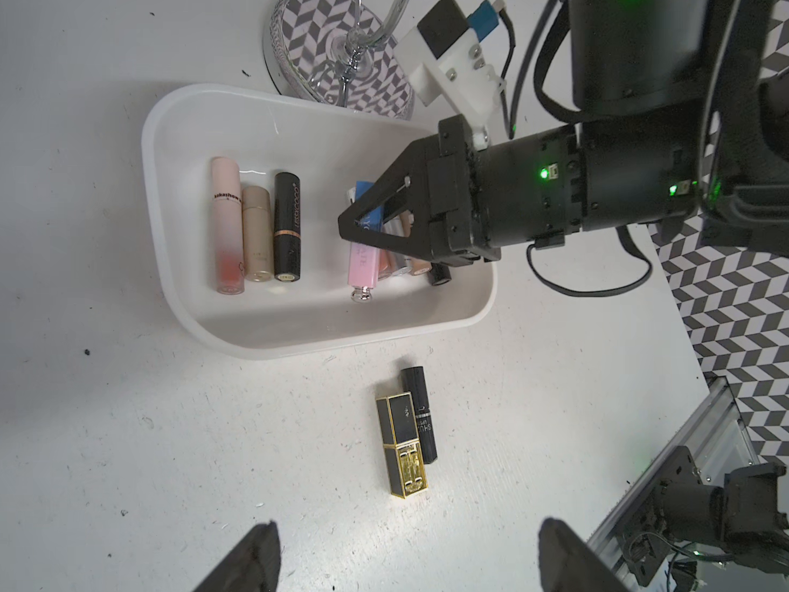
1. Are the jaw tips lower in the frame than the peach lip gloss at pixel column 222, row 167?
Yes.
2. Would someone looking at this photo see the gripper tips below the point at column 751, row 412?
Yes.
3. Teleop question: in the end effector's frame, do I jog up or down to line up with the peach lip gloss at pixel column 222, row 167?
It's up.
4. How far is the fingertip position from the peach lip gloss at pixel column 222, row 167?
It measures 27.5 cm.
